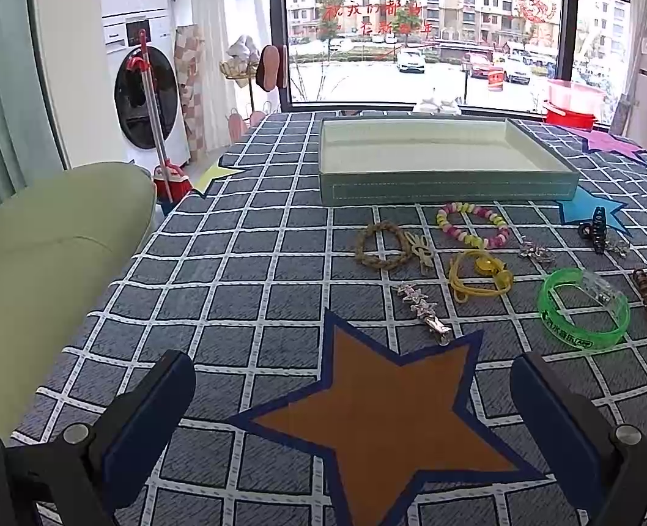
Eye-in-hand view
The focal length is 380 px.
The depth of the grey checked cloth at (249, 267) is 29.6 centimeters.
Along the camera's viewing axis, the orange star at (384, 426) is 18.0 centimeters out.
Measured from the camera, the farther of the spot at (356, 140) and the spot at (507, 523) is the spot at (356, 140).
